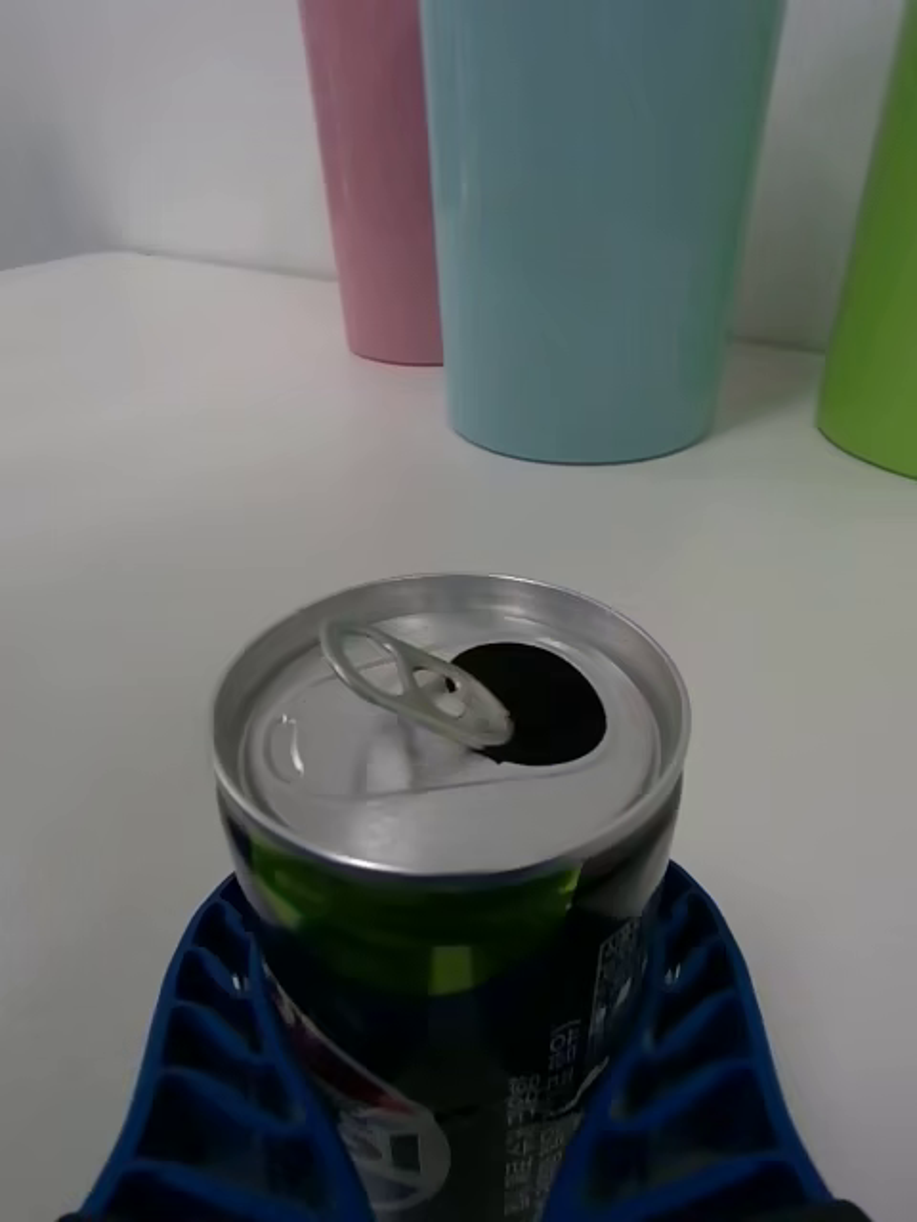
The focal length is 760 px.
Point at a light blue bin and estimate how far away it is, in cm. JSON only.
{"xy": [593, 210], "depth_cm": 30.5}
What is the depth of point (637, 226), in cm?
30.9
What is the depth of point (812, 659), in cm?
24.3
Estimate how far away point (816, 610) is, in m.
0.27
